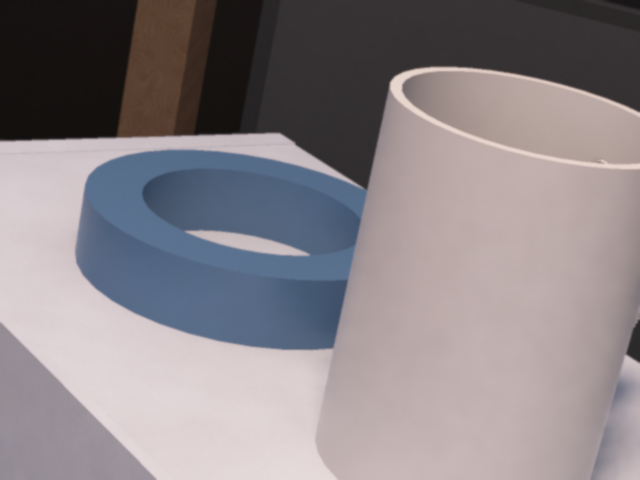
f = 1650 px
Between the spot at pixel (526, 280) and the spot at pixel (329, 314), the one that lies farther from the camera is the spot at pixel (329, 314).
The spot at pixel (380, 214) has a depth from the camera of 42.3 cm.
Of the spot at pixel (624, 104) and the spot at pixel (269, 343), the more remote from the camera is the spot at pixel (624, 104).
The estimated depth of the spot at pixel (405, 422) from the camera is 42.4 cm.
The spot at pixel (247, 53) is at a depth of 342.5 cm.
